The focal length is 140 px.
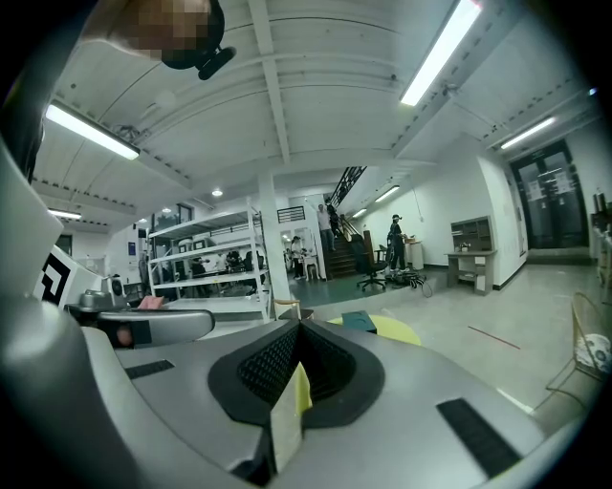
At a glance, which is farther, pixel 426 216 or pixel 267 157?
pixel 426 216

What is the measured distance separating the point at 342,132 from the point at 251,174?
59.79 inches

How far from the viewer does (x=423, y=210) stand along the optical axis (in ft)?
9.557

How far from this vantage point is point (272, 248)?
2.104 m

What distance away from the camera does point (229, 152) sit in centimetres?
174.6

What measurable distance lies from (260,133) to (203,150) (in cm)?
84.4

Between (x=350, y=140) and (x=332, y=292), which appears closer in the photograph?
(x=350, y=140)

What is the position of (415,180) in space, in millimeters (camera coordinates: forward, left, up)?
(2939, -2800, 1665)

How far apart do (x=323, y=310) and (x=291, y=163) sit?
2389 millimetres

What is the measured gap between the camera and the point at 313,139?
1.849m

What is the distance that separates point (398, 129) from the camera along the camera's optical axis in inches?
63.00

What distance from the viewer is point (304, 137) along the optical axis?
176.9cm

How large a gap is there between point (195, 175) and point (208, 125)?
1.113 m

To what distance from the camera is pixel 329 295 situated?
255.6 centimetres

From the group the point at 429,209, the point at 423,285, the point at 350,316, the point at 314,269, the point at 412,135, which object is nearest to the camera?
the point at 350,316

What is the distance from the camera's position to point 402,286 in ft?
7.428

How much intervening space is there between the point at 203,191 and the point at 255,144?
1.227 metres

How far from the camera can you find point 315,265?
4.345m

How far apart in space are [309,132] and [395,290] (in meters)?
2.770

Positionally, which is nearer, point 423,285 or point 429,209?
point 423,285

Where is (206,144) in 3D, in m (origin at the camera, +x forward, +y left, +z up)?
(1.467, 1.302, 1.360)

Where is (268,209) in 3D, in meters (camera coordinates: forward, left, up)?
(2.119, 0.545, 0.565)

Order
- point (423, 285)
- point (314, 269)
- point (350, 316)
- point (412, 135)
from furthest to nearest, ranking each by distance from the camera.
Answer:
point (314, 269)
point (423, 285)
point (412, 135)
point (350, 316)
